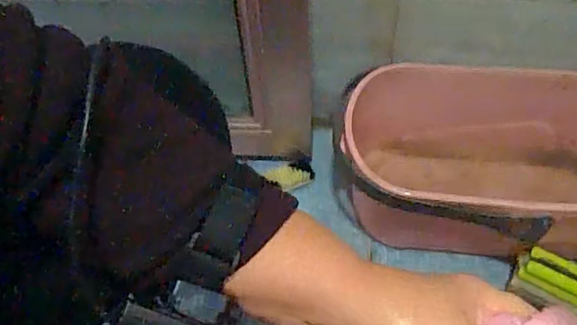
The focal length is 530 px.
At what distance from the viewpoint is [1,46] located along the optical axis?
0.26 metres

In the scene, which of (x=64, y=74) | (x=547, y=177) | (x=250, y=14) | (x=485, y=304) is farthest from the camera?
(x=547, y=177)

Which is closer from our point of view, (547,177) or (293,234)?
(293,234)

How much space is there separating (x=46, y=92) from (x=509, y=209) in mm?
531

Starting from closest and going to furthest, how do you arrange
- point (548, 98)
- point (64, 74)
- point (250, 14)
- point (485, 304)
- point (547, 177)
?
point (64, 74), point (485, 304), point (250, 14), point (548, 98), point (547, 177)

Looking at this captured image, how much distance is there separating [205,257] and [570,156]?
722 mm

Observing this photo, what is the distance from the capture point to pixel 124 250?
287 millimetres

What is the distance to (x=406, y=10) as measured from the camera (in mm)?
731

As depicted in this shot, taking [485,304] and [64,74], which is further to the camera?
[485,304]

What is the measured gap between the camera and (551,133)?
80.5 centimetres

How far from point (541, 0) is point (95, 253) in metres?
0.63

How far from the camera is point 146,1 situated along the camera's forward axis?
0.69m

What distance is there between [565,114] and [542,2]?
194 mm

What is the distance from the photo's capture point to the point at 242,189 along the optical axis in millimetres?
290

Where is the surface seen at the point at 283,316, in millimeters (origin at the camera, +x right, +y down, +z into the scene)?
(-2, 84, 304)

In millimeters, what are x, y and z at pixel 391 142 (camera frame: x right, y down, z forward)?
(174, -34, 886)

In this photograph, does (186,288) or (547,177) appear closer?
(186,288)

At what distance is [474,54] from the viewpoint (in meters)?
0.76

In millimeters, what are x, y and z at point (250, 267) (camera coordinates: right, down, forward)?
(-19, 54, 286)

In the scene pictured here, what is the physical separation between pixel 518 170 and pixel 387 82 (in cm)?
26.7

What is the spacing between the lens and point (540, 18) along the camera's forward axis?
691 millimetres

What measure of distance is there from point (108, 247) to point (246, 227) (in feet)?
0.24

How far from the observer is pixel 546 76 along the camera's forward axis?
0.74 meters
